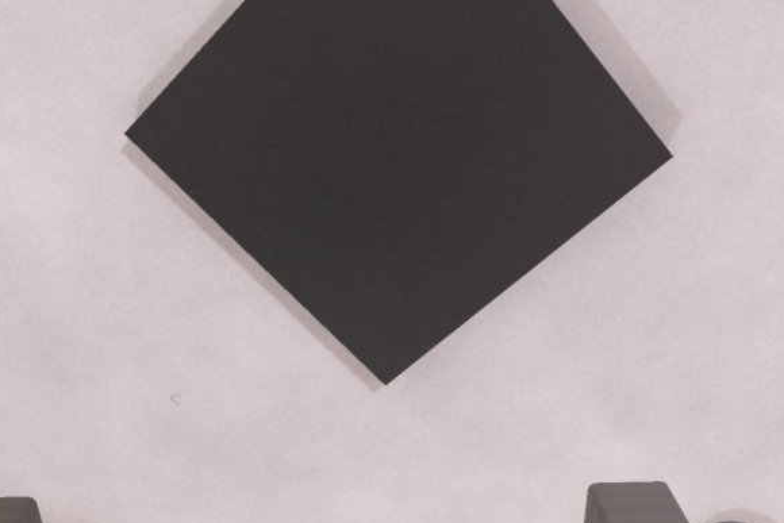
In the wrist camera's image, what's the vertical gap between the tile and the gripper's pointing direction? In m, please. 0.030 m up.
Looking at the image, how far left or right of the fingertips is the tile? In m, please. 0.013 m to the right.
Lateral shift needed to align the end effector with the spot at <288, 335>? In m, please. 0.012 m to the left.
